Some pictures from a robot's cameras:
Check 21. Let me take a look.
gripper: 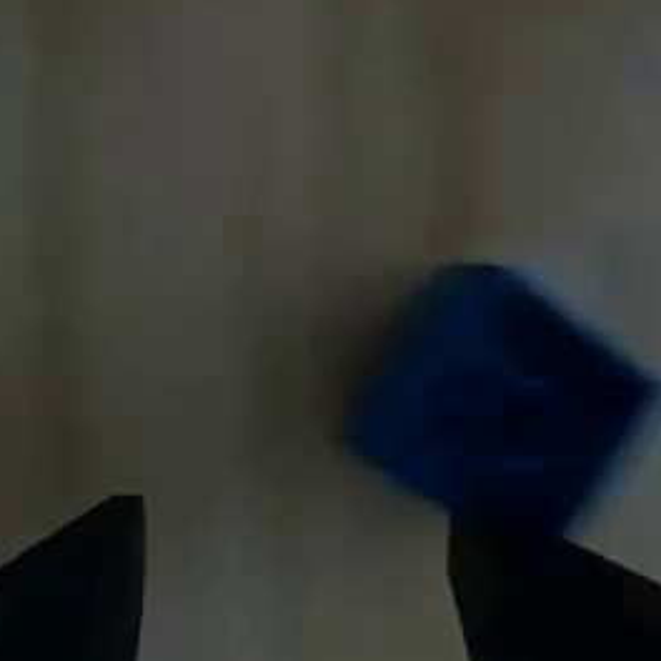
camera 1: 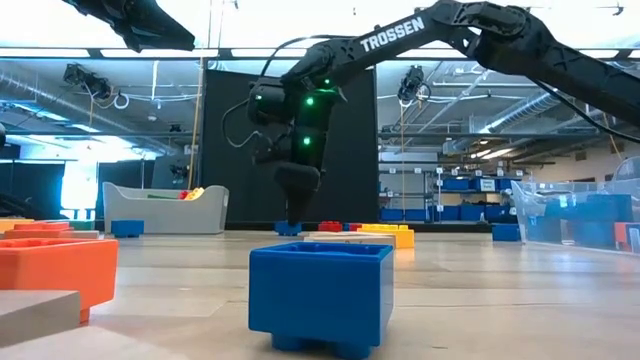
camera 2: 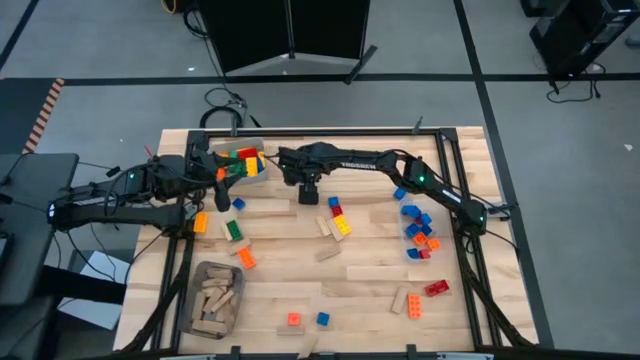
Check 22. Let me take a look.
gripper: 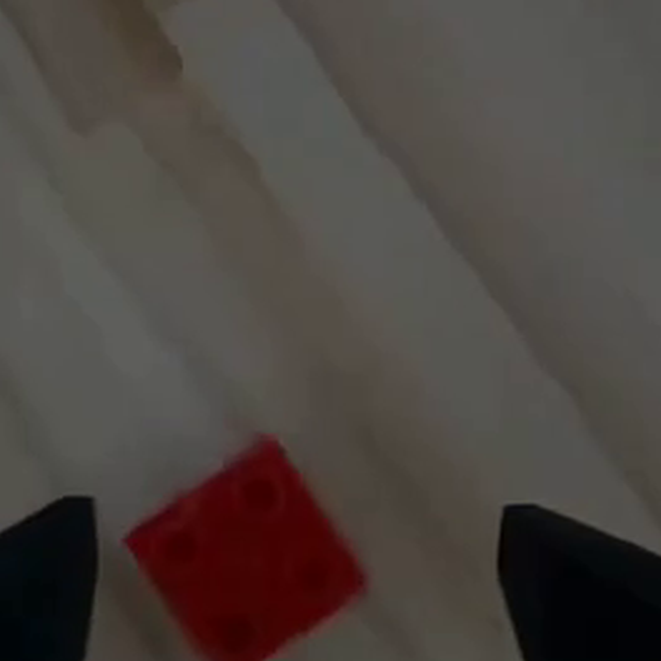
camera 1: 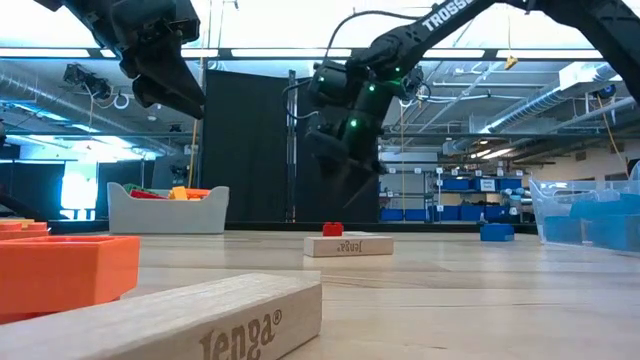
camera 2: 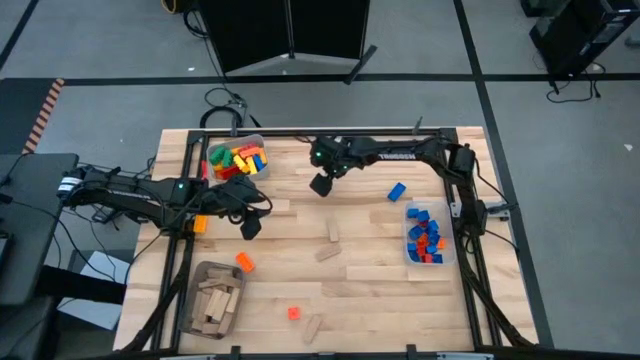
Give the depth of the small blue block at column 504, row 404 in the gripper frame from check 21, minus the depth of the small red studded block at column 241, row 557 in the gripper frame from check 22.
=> -3.4 centimeters
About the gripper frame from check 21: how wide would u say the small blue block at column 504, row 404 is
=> 3.8 centimeters
